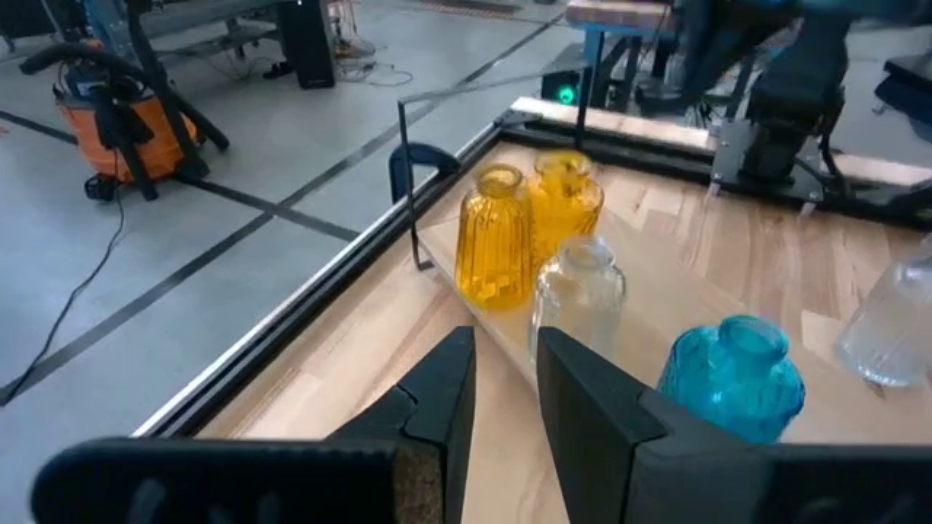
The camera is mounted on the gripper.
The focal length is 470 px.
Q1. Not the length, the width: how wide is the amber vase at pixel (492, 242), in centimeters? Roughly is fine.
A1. 6 centimeters

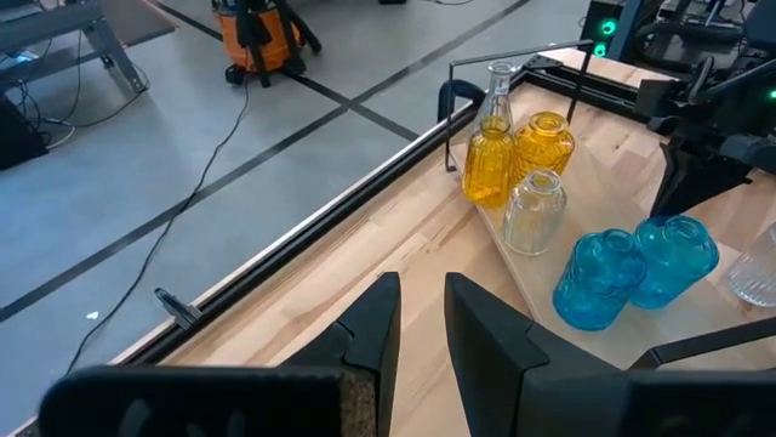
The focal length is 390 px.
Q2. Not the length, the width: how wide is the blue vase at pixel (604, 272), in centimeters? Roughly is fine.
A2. 6 centimeters

